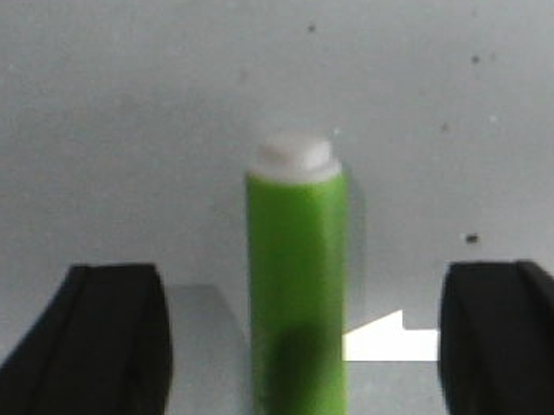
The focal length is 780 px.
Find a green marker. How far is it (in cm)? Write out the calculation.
Pixel: (296, 182)
Edge pixels: (251, 324), (342, 324)
Size in pixels = 342 − 251 = 91 px
Real size ≈ 1.5 cm
Depth = focal length × real size / size in pixels = 780 × 1.5 / 91 = 12.9 cm
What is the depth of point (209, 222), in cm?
13.4
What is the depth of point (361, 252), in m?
0.135
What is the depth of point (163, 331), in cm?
11.0
